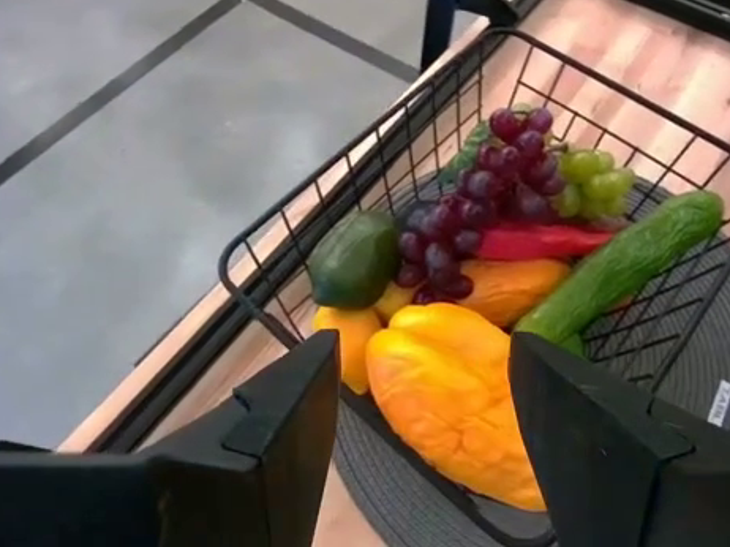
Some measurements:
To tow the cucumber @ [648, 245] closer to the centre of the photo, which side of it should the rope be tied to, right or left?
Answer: left
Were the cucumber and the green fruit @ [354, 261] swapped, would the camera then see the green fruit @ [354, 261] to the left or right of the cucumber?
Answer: right
